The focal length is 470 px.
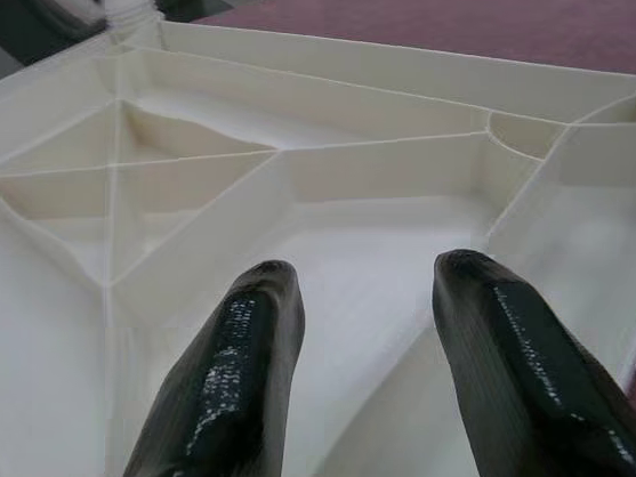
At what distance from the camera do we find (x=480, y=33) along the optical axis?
1.111ft

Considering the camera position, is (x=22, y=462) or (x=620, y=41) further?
(x=620, y=41)

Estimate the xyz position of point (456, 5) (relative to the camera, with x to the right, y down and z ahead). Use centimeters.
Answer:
(12.0, -20.3, 39.9)

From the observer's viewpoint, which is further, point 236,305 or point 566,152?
point 566,152

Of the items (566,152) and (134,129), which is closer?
(566,152)

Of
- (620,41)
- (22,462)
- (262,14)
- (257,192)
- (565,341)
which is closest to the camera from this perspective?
(565,341)

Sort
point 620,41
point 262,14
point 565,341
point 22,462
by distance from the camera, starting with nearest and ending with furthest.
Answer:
point 565,341, point 22,462, point 620,41, point 262,14

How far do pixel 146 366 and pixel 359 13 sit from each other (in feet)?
1.319

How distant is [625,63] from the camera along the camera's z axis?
24.5 cm

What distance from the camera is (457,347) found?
8.3cm

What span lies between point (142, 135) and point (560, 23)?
0.969 feet

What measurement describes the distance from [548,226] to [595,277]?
0.026 metres

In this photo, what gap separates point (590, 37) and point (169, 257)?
0.297m

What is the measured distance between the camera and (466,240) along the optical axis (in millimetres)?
163

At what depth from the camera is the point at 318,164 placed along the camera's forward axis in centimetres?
19.0

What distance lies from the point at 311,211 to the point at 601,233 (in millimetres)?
106

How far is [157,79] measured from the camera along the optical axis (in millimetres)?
333

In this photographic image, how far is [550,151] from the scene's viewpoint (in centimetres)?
15.8

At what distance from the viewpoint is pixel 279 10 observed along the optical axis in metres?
0.507

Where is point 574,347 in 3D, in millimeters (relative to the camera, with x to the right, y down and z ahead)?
(35, 15, 62)

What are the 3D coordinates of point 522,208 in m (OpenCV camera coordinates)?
(0.066, -0.010, 0.150)

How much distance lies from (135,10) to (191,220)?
10.74 inches

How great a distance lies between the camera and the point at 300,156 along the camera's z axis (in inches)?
7.45
